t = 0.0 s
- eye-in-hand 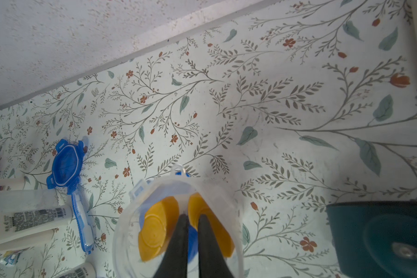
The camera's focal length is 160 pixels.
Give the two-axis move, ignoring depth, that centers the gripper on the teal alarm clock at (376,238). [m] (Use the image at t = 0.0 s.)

Getting the TCP in line with the teal alarm clock at (376,238) takes 0.121 m right and 0.015 m down.

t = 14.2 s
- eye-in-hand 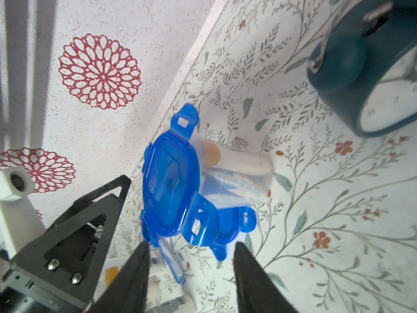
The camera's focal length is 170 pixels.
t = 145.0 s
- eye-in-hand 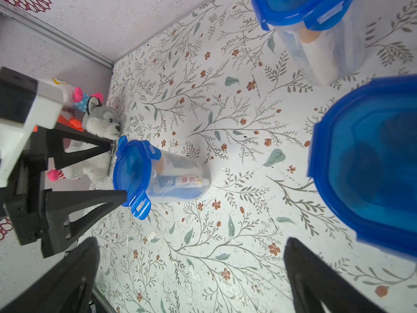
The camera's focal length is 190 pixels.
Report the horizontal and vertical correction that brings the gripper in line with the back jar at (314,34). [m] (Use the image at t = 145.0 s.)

Pointing the fingers straight at the back jar at (314,34) calls for a shift of 0.107 m right and 0.092 m up.

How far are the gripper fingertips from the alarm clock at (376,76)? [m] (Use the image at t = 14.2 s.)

Distance from the claw tips to the alarm clock at (376,76) is estimated at 0.145 m.

